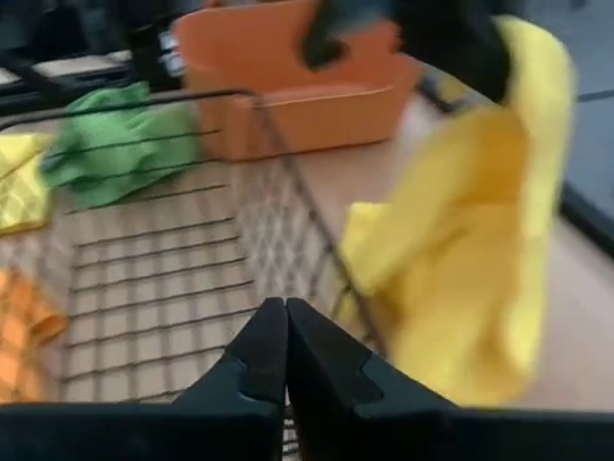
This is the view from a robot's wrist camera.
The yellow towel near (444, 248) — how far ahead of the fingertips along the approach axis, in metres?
0.190 m along the approach axis.
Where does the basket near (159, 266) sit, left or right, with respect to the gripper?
That's left.
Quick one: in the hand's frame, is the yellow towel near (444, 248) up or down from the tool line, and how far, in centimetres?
Move 5.8 cm down.
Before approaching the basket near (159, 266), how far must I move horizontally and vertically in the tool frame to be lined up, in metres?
Shift 0.091 m left and 0.102 m down.
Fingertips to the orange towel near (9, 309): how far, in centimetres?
30.4 cm from the fingertips.
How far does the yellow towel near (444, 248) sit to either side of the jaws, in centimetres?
Around 13.0 cm right.
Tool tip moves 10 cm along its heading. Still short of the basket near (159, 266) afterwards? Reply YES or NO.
YES
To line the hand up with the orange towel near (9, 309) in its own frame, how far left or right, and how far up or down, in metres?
Move 0.199 m left and 0.114 m down.
